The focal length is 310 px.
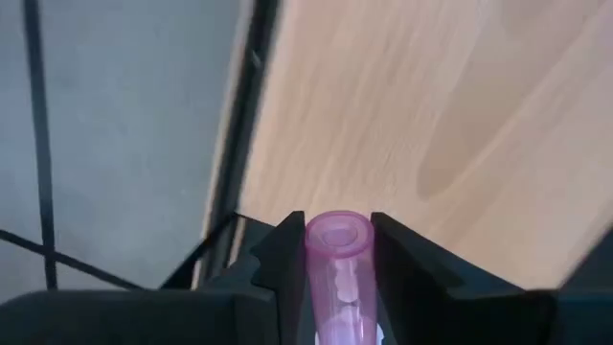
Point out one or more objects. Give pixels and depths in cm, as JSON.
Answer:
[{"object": "pink bottle", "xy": [337, 273], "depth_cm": 9.9}]

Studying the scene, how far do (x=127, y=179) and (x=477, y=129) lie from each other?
1306mm

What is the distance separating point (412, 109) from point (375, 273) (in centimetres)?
9.5

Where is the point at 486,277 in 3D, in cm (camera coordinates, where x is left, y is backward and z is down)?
(-3.6, -6.2, 2.0)

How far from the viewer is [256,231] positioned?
21.0 cm

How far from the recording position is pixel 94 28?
3.342 feet

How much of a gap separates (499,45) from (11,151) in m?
1.730

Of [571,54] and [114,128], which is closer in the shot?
[571,54]

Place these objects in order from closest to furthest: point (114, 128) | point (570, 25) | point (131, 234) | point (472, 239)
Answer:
point (570, 25) → point (472, 239) → point (114, 128) → point (131, 234)

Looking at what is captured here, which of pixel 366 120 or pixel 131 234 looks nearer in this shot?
pixel 366 120

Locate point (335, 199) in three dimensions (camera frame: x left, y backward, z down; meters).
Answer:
(-0.016, -0.182, 0.014)

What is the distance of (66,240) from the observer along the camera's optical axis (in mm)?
1367

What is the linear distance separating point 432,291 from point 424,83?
4.70 inches

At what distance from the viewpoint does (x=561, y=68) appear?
142mm

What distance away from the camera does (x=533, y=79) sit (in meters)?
0.145

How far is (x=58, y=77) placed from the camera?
1098 mm

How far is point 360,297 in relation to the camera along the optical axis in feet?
0.337

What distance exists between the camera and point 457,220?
0.173 metres
